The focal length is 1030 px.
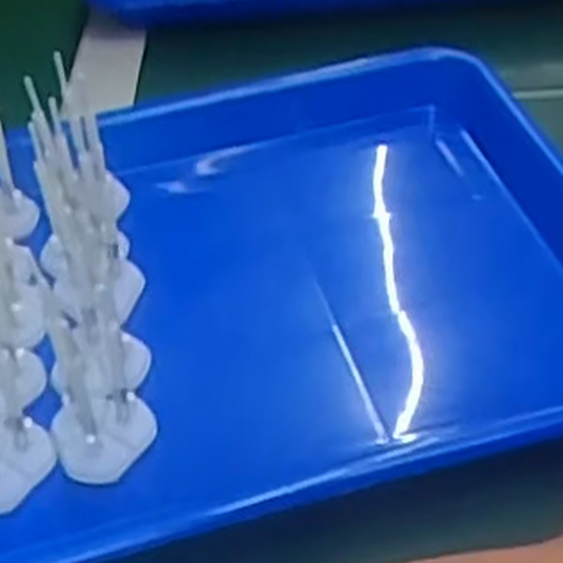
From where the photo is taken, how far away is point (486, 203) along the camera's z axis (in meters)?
0.49

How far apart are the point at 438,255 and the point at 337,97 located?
11.6 centimetres

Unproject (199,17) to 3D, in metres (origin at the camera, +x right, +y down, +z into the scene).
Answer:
(-0.050, -0.163, 0.629)

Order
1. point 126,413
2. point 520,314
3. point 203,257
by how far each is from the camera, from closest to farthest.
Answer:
point 126,413
point 520,314
point 203,257

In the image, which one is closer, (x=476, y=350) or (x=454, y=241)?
(x=476, y=350)

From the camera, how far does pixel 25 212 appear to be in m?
0.48

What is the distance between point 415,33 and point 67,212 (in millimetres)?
296

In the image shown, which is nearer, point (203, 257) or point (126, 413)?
point (126, 413)

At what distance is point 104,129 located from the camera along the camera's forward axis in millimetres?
508

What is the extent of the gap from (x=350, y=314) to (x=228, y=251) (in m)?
0.07

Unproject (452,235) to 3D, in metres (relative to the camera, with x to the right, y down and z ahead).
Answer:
(0.078, -0.021, 0.470)

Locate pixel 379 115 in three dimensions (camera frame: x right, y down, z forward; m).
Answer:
(0.051, -0.087, 0.534)

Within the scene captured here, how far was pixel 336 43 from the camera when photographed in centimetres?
66.3

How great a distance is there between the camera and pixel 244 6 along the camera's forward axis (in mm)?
615

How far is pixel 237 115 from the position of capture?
524 mm

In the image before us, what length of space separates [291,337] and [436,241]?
8.4 cm

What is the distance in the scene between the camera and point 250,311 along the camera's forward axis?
448 mm

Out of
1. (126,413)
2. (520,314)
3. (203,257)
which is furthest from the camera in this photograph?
(203,257)

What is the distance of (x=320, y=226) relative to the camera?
0.48 metres

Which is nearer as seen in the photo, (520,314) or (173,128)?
(520,314)

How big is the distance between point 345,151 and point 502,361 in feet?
0.54

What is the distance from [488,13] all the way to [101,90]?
25.1 centimetres

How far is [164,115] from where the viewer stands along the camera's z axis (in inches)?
20.18
